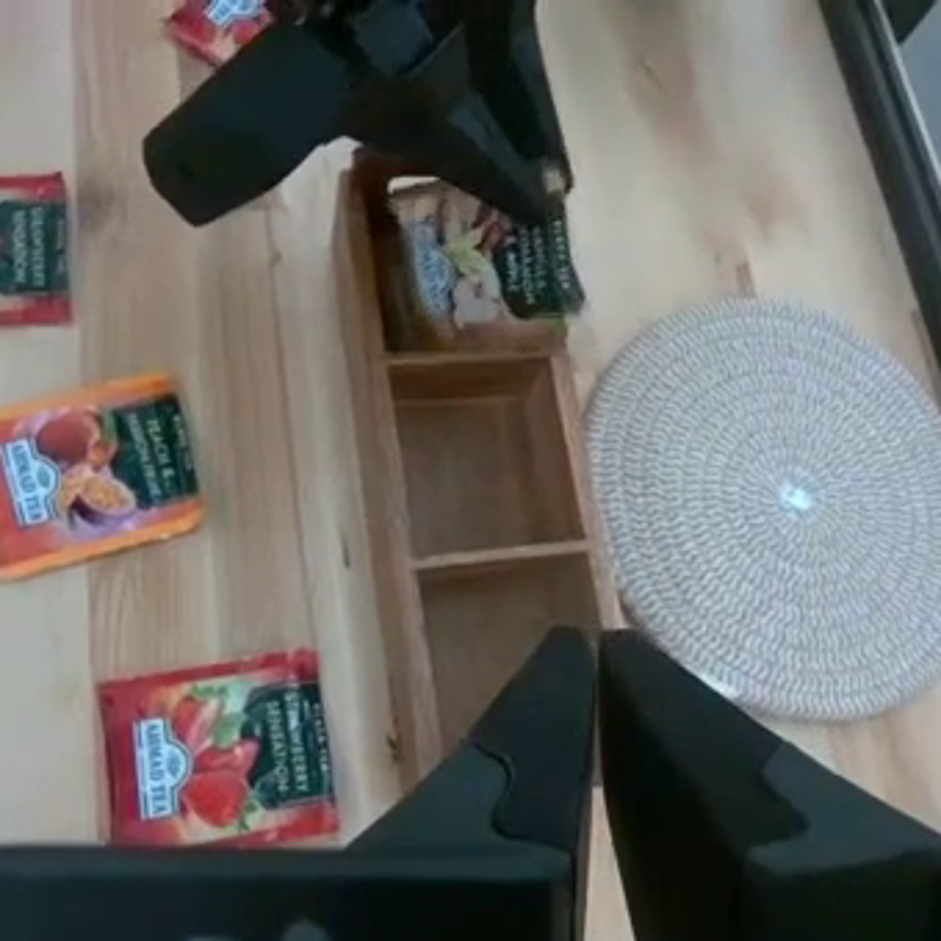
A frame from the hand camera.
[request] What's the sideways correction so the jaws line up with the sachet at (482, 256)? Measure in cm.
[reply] Left 1.9 centimetres.
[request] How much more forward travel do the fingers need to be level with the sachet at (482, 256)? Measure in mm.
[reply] 253 millimetres.
